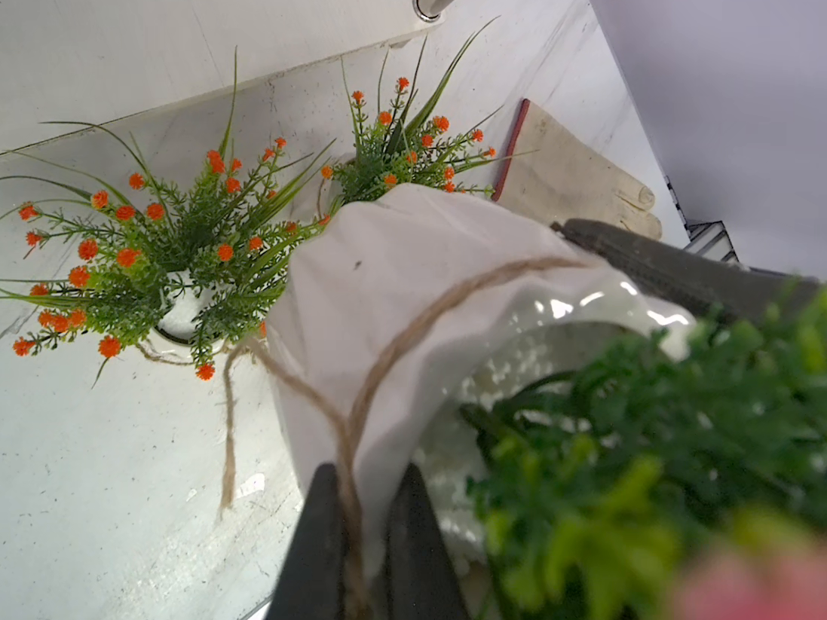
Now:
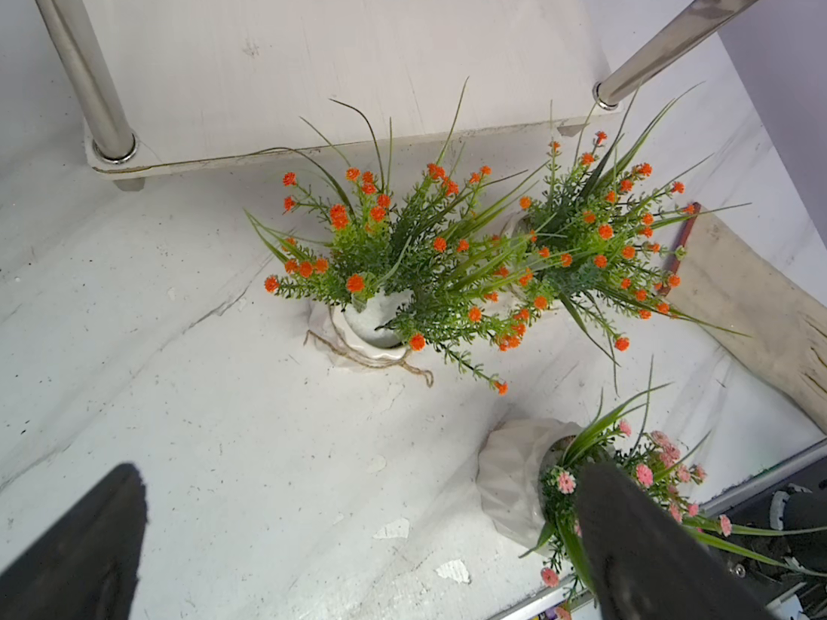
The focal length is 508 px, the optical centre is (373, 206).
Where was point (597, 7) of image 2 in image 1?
out of view
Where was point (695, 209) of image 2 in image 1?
[524, 107]
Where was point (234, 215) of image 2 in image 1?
[9, 215]
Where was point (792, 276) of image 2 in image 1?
[610, 154]
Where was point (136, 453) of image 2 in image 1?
out of view
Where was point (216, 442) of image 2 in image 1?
[41, 464]
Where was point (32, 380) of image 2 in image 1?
out of view
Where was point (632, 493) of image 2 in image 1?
on the gripper
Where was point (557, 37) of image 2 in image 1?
out of view
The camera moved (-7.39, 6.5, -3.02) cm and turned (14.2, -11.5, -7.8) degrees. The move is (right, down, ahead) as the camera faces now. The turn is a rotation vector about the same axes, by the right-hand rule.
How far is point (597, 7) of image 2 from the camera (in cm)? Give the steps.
Match in image 1: out of view, so can't triangulate
Estimated depth: about 66.6 cm
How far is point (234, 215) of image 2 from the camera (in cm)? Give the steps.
Match in image 1: (9, 215)
Lens distortion: small
With the camera's turn undone = (9, 215) rotated by (-14.2, 11.5, 7.8) degrees = (133, 296)
Disparity in x = 133 - 234 = -101 px
Pixels from centre = 133 - 373 = -240 px
Depth = (focal length * move right - pixels from centre * move ahead) / disparity = (508 * (-7.39) - (-240) * (-3.02)) / (-101) = (-3754.12 - 724.8) / (-101) = -4478.92 / (-101) = 44.3 cm
